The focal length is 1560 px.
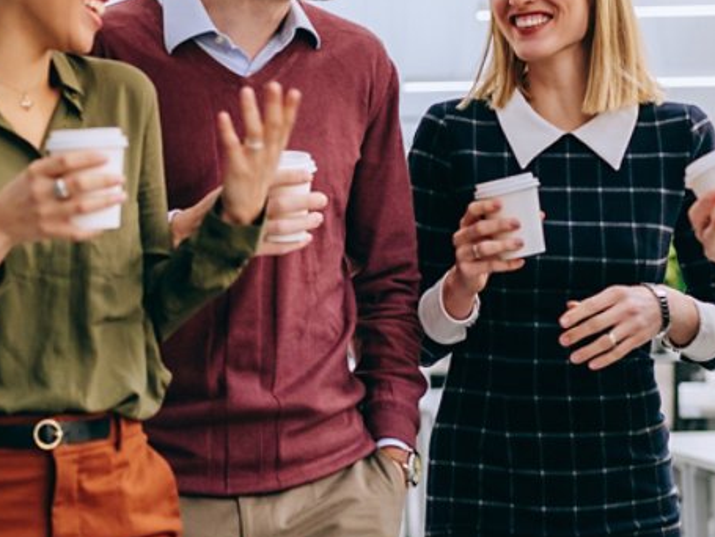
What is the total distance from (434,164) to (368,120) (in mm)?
219

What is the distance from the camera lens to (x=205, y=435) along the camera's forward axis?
196cm

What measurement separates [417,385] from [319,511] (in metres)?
0.26

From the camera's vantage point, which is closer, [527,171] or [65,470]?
[65,470]

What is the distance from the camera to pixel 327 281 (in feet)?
6.72

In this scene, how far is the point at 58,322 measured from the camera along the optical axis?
161 cm

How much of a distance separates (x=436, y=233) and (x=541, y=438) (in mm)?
366

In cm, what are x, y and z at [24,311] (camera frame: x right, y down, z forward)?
(-33, 4, 159)

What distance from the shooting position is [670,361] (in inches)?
317

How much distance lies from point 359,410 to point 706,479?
10.6ft

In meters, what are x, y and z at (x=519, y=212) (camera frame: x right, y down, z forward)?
(0.21, -0.07, 1.98)

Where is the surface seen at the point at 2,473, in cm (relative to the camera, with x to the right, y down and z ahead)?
(-34, 20, 155)

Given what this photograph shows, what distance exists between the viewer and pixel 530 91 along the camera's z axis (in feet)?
7.66

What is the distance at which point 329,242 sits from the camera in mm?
2056

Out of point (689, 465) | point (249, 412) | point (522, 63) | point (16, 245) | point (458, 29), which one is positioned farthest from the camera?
point (458, 29)

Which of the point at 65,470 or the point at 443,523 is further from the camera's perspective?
the point at 443,523

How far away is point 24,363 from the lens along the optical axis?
1.58 m

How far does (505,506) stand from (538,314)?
0.27 metres

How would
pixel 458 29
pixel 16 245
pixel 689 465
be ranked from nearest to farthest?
pixel 16 245 < pixel 689 465 < pixel 458 29

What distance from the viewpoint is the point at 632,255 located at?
2225mm

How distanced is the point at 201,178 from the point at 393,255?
0.30 metres

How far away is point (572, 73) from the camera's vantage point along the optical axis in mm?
2313
